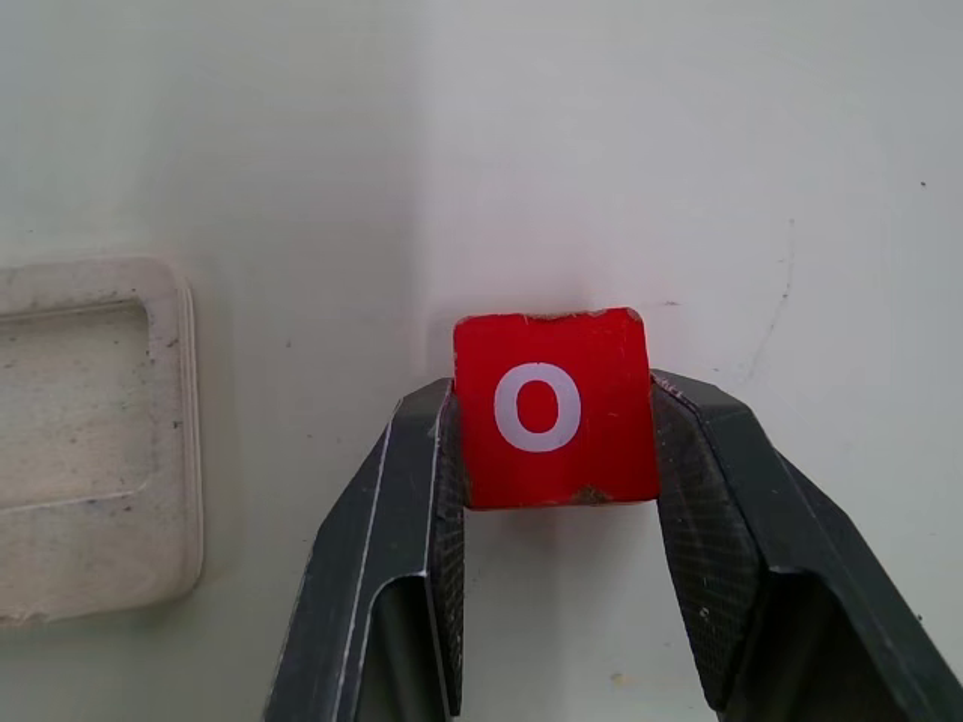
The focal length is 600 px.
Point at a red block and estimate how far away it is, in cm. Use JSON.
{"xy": [554, 408], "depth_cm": 9.8}
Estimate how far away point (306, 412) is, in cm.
9.9
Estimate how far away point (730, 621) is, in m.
0.07
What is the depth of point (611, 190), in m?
0.11
